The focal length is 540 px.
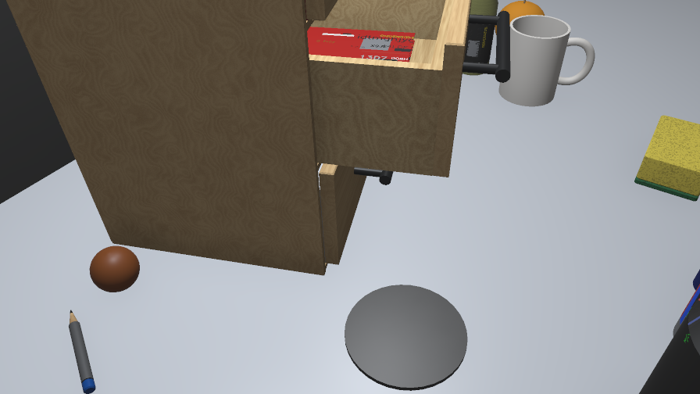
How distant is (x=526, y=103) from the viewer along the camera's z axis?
2.260 feet

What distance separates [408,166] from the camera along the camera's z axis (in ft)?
1.300

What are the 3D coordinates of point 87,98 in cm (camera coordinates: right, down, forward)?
(-19.8, -7.4, 40.8)

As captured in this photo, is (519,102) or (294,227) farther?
(519,102)

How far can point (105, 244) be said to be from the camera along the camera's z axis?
0.518 metres

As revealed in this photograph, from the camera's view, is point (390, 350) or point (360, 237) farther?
point (360, 237)

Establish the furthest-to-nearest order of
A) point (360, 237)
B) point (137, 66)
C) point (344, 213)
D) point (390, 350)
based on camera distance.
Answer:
point (360, 237) → point (344, 213) → point (390, 350) → point (137, 66)

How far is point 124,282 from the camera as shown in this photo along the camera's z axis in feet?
1.492

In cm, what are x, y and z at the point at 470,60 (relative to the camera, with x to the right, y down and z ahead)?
(16.6, -18.8, 74.4)

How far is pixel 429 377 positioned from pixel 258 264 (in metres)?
0.184

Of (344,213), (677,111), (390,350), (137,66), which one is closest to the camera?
(137,66)

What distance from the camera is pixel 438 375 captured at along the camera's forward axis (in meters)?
0.399

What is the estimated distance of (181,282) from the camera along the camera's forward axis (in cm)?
47.9

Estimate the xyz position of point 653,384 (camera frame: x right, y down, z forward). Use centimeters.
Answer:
(17.6, 10.9, 31.4)

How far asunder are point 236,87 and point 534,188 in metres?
0.340

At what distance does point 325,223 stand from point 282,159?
0.242ft

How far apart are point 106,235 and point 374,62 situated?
332 millimetres

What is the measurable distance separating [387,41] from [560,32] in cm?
26.3

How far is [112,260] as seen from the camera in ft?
1.474

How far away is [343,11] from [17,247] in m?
0.400

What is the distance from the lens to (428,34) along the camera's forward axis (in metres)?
0.566

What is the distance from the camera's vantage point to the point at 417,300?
45.2 cm

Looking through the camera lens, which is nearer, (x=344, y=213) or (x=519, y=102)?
(x=344, y=213)
